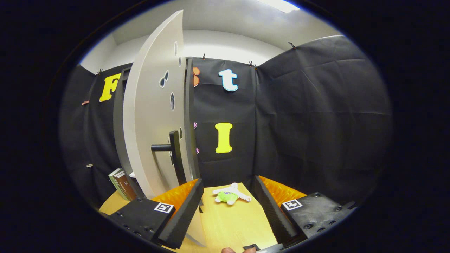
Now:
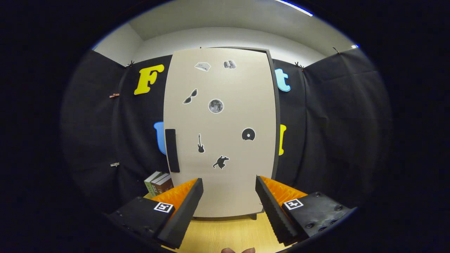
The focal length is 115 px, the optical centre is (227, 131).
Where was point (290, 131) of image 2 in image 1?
[237, 129]
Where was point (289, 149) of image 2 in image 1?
[237, 146]
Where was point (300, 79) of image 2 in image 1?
[252, 78]
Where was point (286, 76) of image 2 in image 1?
[234, 76]
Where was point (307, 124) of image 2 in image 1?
[257, 122]
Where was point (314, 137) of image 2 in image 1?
[263, 134]
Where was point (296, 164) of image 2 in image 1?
[249, 161]
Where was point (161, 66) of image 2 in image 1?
[121, 74]
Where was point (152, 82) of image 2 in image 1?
[113, 90]
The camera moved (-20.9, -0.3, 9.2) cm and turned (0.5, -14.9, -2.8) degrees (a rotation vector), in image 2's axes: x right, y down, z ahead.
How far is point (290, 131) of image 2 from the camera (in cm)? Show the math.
Match in image 1: (237, 129)
Lens distortion: too large to triangulate
Depth ≈ 99.0 cm
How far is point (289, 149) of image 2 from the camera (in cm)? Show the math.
Match in image 1: (237, 146)
Lens distortion: too large to triangulate
Depth ≈ 100.0 cm
